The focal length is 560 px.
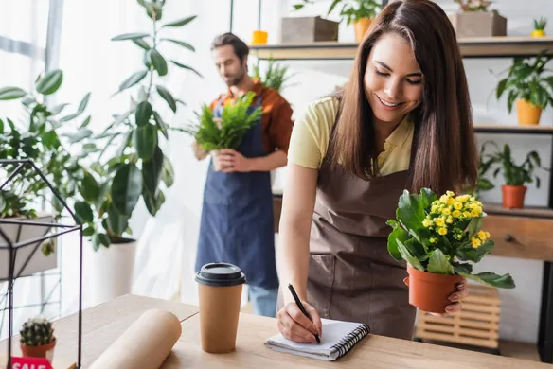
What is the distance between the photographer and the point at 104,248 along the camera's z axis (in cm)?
284

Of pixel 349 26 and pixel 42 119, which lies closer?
pixel 42 119

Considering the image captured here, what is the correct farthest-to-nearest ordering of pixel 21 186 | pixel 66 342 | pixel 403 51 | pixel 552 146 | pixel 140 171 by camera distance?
pixel 552 146, pixel 140 171, pixel 21 186, pixel 403 51, pixel 66 342

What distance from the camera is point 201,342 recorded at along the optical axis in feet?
3.39

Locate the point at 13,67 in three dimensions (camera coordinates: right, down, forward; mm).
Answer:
(-1121, -499, 2378)

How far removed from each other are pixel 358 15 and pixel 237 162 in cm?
115

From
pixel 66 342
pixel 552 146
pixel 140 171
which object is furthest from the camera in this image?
pixel 552 146

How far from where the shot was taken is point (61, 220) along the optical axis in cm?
274

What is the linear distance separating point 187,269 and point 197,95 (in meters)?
1.14

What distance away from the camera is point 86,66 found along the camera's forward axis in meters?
2.80

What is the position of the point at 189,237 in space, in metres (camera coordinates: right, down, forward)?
(-0.56, 0.35, 3.63)

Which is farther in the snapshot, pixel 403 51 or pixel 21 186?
pixel 21 186

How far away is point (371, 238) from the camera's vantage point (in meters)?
1.51

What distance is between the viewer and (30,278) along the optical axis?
256cm

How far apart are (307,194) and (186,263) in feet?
7.68

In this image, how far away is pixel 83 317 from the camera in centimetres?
118

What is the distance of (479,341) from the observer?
300 cm

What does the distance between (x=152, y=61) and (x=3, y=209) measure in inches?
35.4

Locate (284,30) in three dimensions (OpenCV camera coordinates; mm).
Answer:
(48, -913, 3302)

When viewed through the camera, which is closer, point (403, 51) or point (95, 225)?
point (403, 51)

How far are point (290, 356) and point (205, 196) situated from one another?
202 cm

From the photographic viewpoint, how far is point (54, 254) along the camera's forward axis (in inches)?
86.1

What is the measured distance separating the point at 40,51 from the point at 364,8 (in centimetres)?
175
